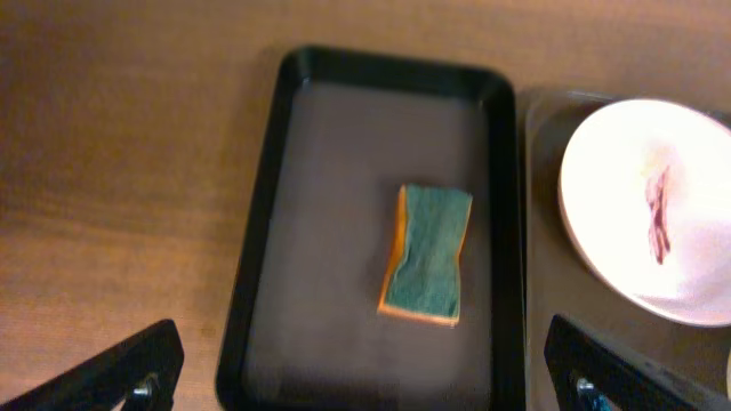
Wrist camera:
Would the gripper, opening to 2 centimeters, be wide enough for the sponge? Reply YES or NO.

NO

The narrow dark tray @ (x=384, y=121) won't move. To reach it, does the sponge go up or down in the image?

Up

